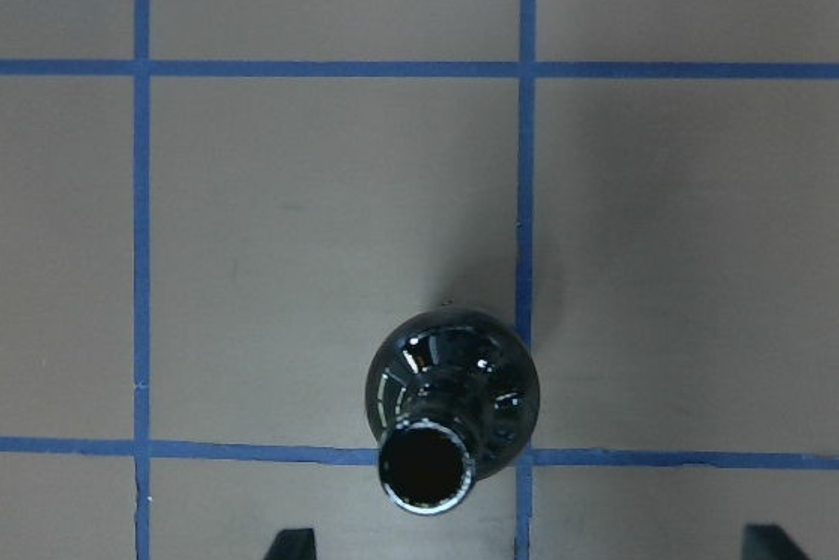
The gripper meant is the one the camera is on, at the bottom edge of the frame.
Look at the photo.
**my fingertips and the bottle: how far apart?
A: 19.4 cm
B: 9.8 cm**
B

